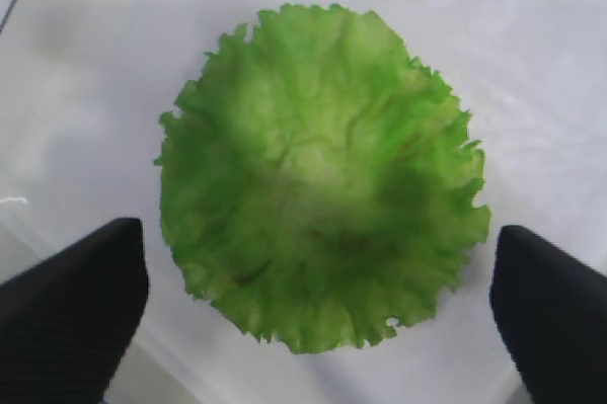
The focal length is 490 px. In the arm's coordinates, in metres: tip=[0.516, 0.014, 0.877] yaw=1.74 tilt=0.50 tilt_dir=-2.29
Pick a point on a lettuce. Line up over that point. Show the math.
Lettuce: at (321, 173)
Spot straight below the gripper: (366, 223)
Error right in the image ≈ -0.016 m
Error up in the image ≈ 0.016 m
Image right, in the arm's axes = (cos(yaw), sin(yaw)) = (cos(1.74), sin(1.74)) = (-0.168, 0.986)
Image up, in the arm's axes = (-sin(yaw), cos(yaw)) = (-0.986, -0.168)
Move = error right × image right + error up × image up = -0.016 × (-0.168, 0.986) + 0.016 × (-0.986, -0.168) = (-0.013, -0.018) m
Target = tip + move = (0.516, 0.014) + (-0.013, -0.018) = (0.503, -0.004) m
Distance to move = √((-0.013)² + (-0.018)²) = 0.022 m
Already lined up (within 0.02 m)? 0.022 ≥ 0.02, so no
